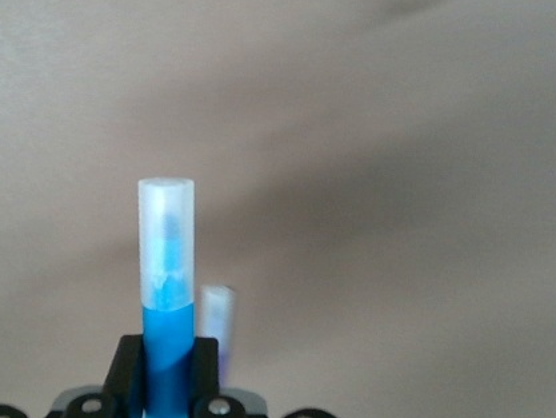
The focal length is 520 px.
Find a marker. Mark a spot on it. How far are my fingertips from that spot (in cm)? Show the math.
Where the fingertips would meet: at (172, 369), depth ~ 16.4 cm
Marker: at (166, 199), depth ~ 14.1 cm
Ahead = object depth - fingertip depth = 14.1 - 16.4 = -2.3 cm
Right of the fingertips ~ 0.0 cm
Down from the fingertips ~ -5.5 cm
Straight-line distance = sqrt(ahead**2 + right**2 + down**2) = sqrt((-2.3)**2 + 0.0**2 + (-5.5)**2) = 6.0 cm
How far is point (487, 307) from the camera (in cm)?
31.2
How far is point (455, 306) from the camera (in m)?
0.311
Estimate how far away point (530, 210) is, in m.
0.298
